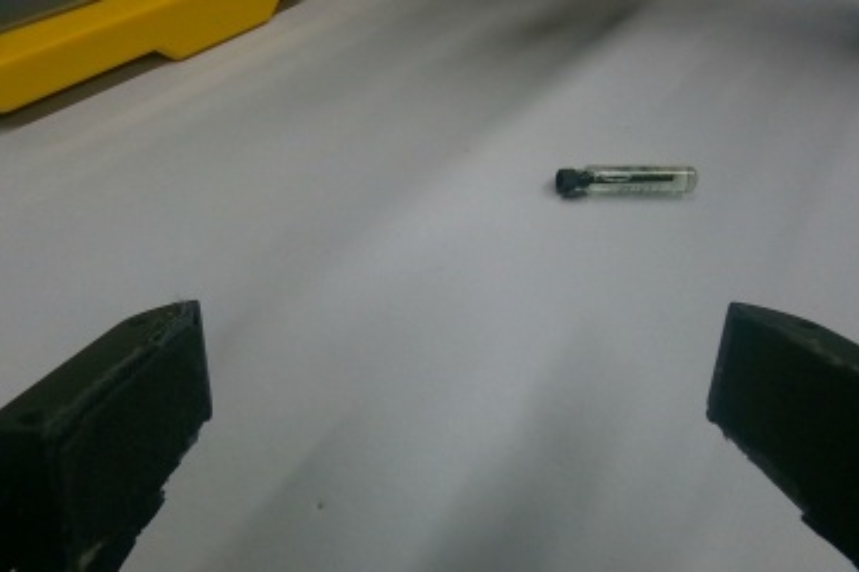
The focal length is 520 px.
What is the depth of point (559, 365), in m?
0.148
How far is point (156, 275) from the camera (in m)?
0.153
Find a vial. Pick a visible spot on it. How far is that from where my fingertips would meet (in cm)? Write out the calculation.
Where the fingertips would meet: pixel (457, 320), depth ≈ 11.4 cm
Vial: pixel (600, 179), depth ≈ 18.3 cm
Forward = object depth − fingertip depth = 18.3 − 11.4 = 6.9 cm
Right of the fingertips ≈ 5.6 cm
Down from the fingertips ≈ -4.5 cm
Distance = √(forward² + right² + down²) = √(6.9² + 5.6² + (-4.5)²) = 10.0 cm
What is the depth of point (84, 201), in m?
0.166
